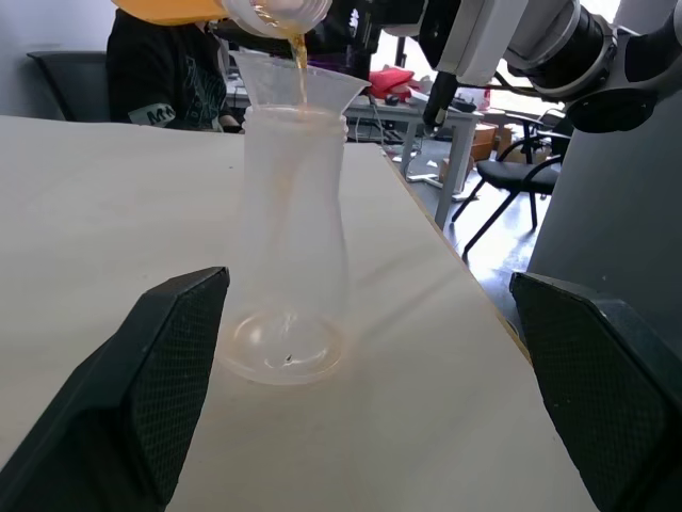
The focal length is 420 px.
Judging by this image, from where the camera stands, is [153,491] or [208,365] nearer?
[153,491]

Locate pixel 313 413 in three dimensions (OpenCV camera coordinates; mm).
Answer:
(-13, 74, 198)

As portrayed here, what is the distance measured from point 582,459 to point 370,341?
181mm

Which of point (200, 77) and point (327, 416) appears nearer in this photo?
point (327, 416)

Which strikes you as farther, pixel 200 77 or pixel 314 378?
pixel 200 77

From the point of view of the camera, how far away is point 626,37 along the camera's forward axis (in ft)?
1.004

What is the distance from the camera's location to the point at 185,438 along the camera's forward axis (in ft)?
0.246

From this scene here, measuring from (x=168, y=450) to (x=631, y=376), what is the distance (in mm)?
73

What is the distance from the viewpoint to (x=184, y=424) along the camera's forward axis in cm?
7.4

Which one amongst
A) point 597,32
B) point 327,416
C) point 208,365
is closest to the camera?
point 208,365

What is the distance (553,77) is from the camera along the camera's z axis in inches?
12.29

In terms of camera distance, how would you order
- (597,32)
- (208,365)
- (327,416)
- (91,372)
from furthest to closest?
(597,32), (327,416), (208,365), (91,372)

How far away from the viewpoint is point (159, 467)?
0.212ft

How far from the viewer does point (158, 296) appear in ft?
0.248

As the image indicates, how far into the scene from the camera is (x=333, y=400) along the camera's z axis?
0.679ft

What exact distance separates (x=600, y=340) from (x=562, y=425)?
0.022 metres

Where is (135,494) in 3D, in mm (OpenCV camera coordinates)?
(-30, 35, 61)

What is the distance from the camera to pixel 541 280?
9.1 centimetres

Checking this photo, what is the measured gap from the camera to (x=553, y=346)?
0.083 meters

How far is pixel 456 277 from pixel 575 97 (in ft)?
0.552

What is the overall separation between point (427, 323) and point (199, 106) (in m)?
0.932

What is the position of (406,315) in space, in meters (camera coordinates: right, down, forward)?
(0.044, 0.039, 0.285)

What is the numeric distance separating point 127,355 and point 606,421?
2.99 inches
